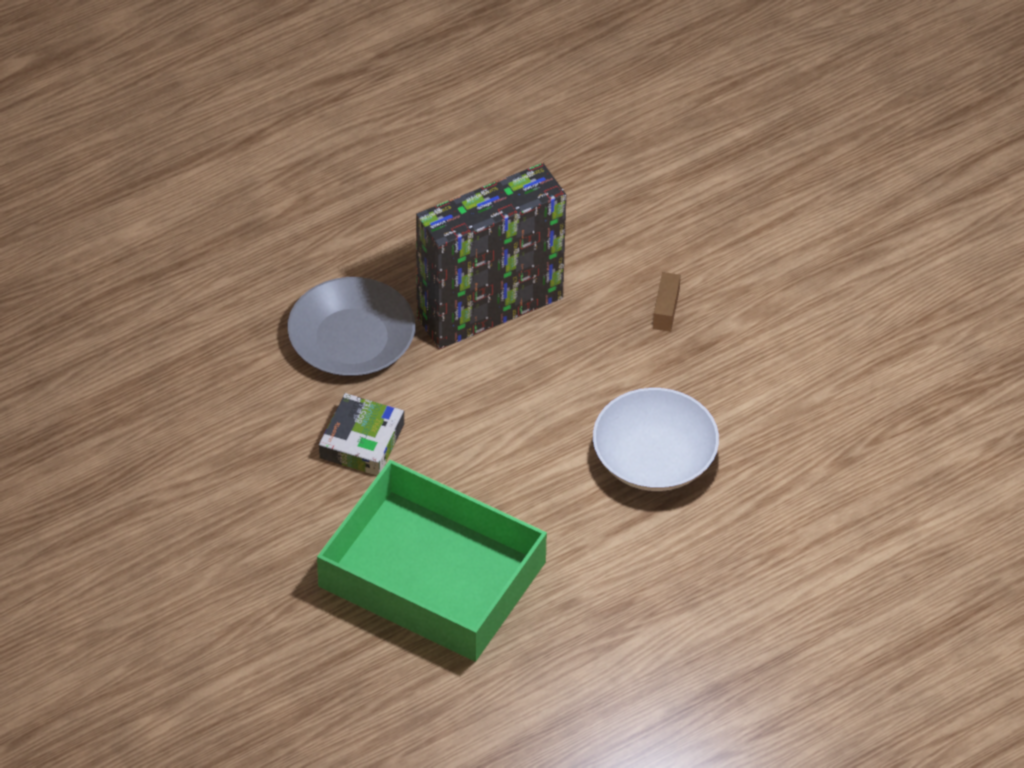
Q: Check: the box seen at [361, 434] nearer than 7 m to camera? Yes or no?
A: Yes
Q: How much distance lies between the box seen at [361, 434] and the bin seen at [432, 560], point to point? (in meters) No need to be exact.
A: Roughly 0.2 m in a straight line.
Q: What depth would a depth sensor at the camera report for the block seen at [666, 301]? (in meters) No need to be exact.
A: 5.0 m or so.
Q: Find the depth of the bin seen at [432, 560]. (in meters) No need to be exact.
A: Roughly 4.8 m.
Q: distance from camera to the bowl seen at [655, 438]? (in meters) No need to be exact.
A: Somewhere near 4.9 m.
Q: How far back from the lens is the spot at [938, 627]? (in meters) No need to be exact.
A: Its depth is about 4.8 m.
